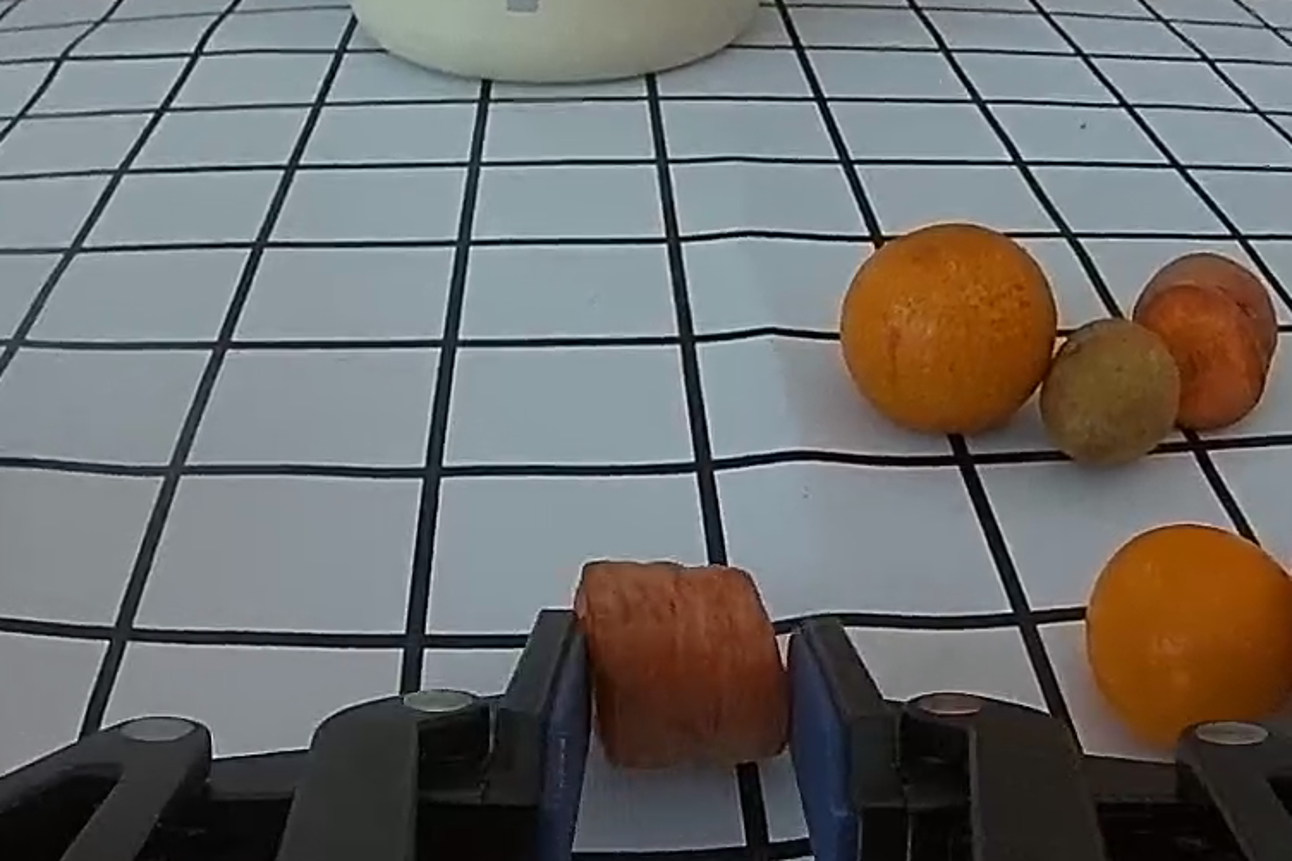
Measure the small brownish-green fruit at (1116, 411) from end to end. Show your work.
Real span ≈ 2.5 cm
Edges: (1077, 332), (1140, 458)
Span in the image = √((1140 − 1077)² + (458 − 332)²) = 141 px
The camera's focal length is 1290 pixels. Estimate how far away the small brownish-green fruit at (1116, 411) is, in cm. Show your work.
Depth = focal length × real span ÷ span in the image = 1290 × 2.5 ÷ 141 = 22.9 cm
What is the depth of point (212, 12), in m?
0.403
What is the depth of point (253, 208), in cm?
29.2
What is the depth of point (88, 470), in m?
0.211
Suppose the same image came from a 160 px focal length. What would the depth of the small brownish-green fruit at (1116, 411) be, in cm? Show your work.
Depth = focal length × real span ÷ span in the image = 160 × 2.5 ÷ 141 = 2.8 cm
